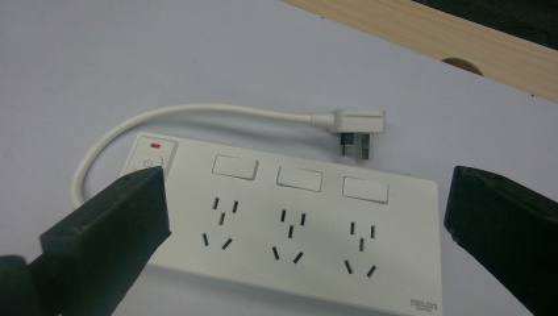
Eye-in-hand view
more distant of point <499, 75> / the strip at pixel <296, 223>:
point <499, 75>
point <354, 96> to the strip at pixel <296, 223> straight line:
12.8 cm
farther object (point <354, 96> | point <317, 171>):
point <354, 96>
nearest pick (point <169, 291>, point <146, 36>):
point <169, 291>
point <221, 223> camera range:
18.0 cm
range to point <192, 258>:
17.2 cm
